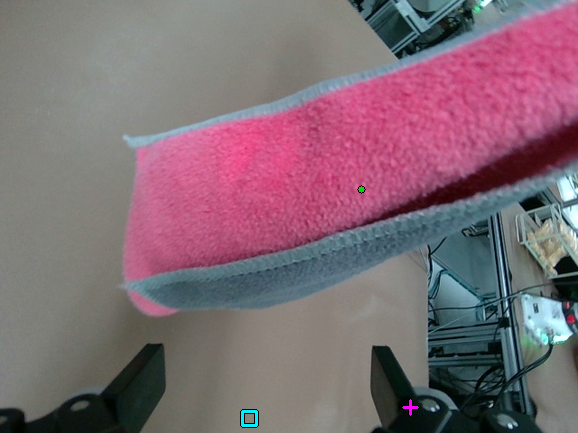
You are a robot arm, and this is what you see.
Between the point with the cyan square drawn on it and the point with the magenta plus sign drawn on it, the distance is 489 mm.
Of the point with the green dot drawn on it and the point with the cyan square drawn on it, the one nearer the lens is the point with the green dot drawn on it.
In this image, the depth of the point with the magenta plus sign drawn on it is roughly 105 mm.
